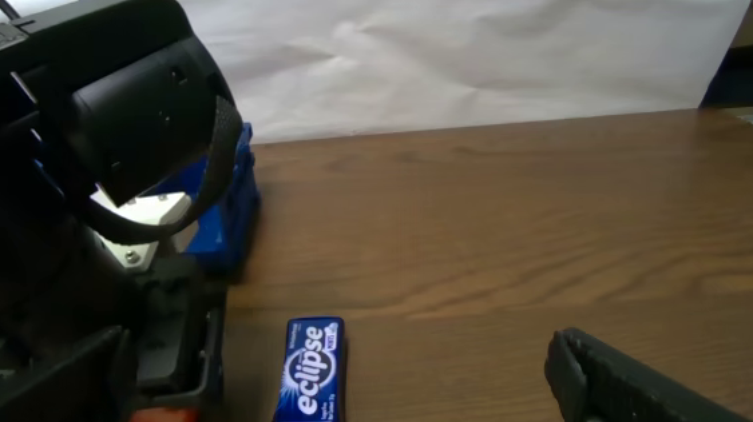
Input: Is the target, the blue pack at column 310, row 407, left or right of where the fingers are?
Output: left
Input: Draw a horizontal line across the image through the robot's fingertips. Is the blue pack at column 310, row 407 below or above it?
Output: below
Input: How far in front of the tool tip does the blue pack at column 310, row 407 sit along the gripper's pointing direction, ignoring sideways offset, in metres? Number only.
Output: 0.08
